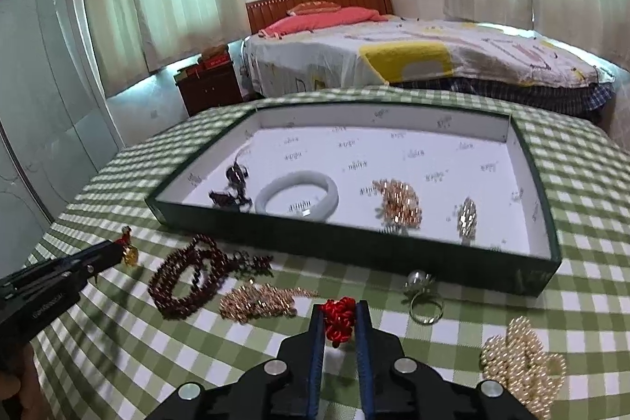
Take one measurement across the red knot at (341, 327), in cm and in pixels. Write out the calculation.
Actual span ≈ 2.0 cm
Endpoints: (338, 299), (343, 343)
Apparent span = √((343 - 338)² + (343 - 299)²) = 44 px
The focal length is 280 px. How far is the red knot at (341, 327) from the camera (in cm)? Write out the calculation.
Depth = focal length · actual span / apparent span = 280 · 2.0 / 44 = 12.7 cm
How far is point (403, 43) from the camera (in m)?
0.476
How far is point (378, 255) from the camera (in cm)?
16.1
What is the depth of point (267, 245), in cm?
19.6
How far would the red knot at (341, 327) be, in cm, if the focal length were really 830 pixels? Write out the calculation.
Depth = focal length · actual span / apparent span = 830 · 2.0 / 44 = 37.7 cm
